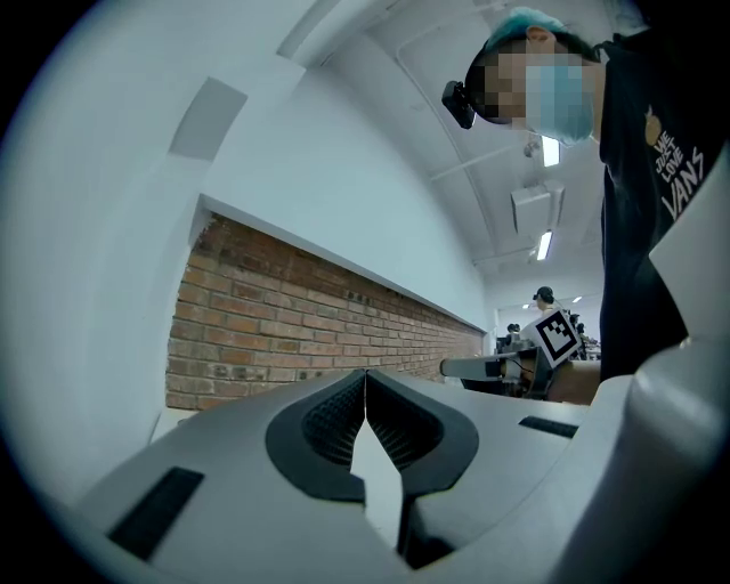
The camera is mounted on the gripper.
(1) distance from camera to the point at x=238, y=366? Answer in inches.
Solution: 19.8
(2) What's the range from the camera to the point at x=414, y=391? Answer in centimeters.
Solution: 7.7
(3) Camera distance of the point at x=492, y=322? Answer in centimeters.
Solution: 411.8
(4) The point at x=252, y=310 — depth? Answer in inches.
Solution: 22.7
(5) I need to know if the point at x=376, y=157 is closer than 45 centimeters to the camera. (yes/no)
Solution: No.
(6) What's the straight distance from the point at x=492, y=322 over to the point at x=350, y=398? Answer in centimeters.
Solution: 542.2
